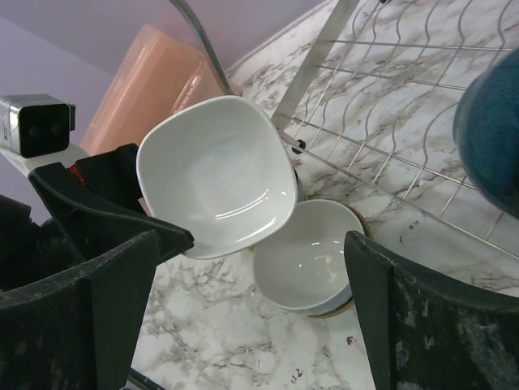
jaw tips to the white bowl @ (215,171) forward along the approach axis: 0.083 m
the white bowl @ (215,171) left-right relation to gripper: Left
